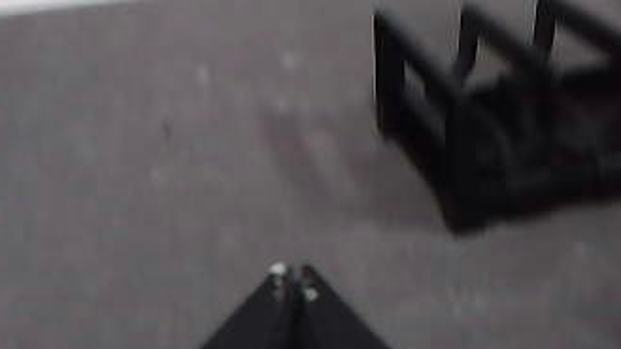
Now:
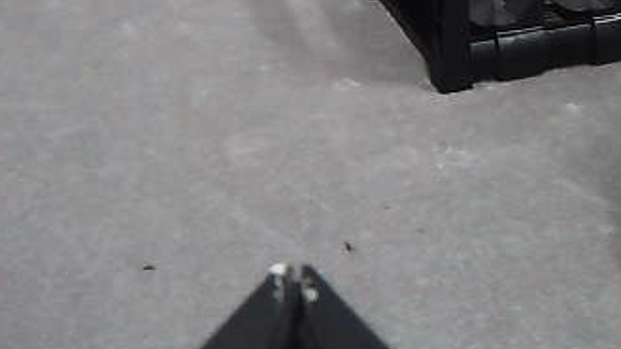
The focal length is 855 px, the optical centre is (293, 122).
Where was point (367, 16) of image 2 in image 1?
[382, 155]
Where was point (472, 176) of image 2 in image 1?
[487, 322]
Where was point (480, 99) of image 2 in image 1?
[492, 241]
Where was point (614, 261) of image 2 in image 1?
out of view
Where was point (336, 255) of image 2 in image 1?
out of view
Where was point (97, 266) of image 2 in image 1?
out of view
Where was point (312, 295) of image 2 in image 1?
on the gripper
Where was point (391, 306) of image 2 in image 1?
out of view
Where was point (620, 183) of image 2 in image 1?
out of view
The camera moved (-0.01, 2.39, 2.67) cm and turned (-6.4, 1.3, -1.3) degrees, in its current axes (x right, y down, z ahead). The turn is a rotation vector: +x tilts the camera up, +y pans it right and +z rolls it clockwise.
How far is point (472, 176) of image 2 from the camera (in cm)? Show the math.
Match in image 1: (487, 322)
Lens distortion: small
With the camera's turn undone = (487, 322) rotated by (6.4, -1.3, 1.3) degrees = (460, 227)
Parallax in y = 227 − 176 = 51 px
Pixels from centre = 227 − 122 = 105 px
Depth = (focal length × move down − pixels from centre × move ahead) ÷ parallax = (855 × 2.39 − 105 × 2.67) ÷ 51 = (2043.45 − 280.35) ÷ 51 = 1763.1 ÷ 51 = 34.6 cm
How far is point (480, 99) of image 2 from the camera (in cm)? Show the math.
Match in image 1: (492, 241)
Lens distortion: small
With the camera's turn undone = (492, 241) rotated by (6.4, -1.3, 1.3) degrees = (468, 149)
Parallax in y = 149 − 99 = 50 px
Pixels from centre = 149 − 122 = 27 px
Depth = (focal length × move down − pixels from centre × move ahead) ÷ parallax = (855 × 2.39 − 27 × 2.67) ÷ 50 = (2043.45 − 72.09) ÷ 50 = 1971.36 ÷ 50 = 39.4 cm
